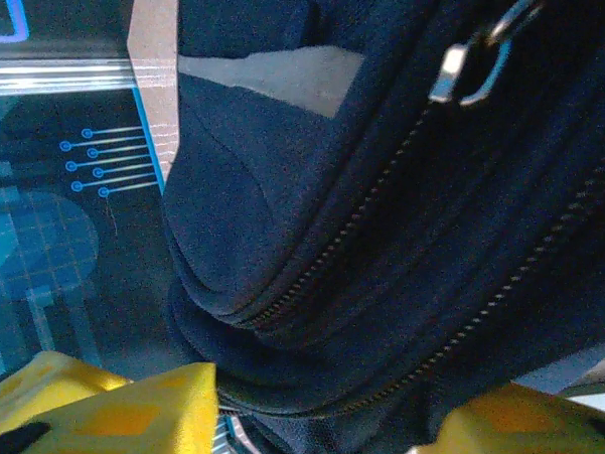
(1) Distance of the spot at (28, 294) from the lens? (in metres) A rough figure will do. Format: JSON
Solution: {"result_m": 0.65}
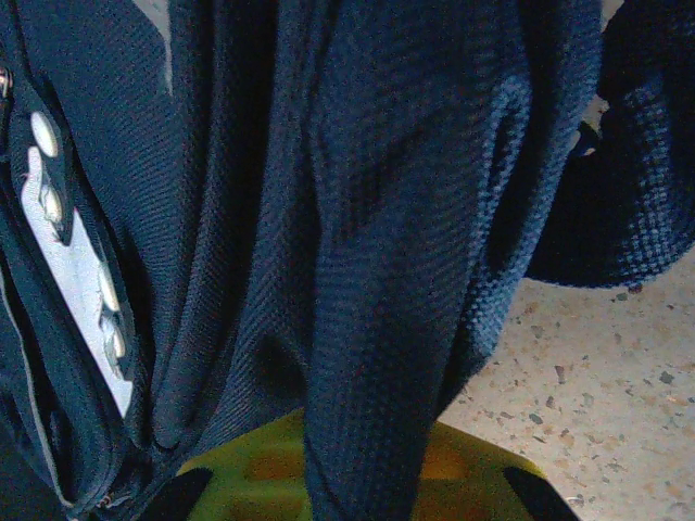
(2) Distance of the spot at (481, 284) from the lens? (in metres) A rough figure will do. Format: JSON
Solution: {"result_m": 0.06}
